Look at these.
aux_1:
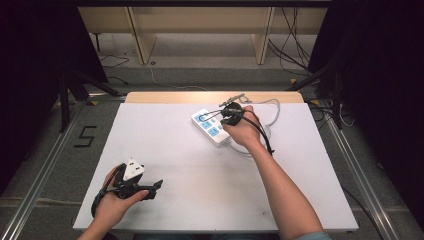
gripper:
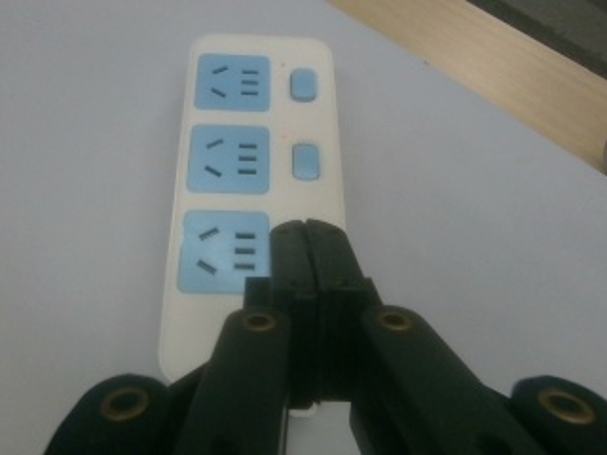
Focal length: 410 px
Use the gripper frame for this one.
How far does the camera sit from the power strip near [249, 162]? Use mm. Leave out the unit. 177
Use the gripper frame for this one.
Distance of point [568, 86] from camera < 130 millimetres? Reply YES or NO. NO
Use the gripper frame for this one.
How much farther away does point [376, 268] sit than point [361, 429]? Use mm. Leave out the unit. 123
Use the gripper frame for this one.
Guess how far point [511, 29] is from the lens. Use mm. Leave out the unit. 315
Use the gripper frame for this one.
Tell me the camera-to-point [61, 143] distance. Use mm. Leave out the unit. 200
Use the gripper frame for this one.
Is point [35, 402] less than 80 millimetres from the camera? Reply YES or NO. NO
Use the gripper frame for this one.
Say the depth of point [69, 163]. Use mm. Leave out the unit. 196
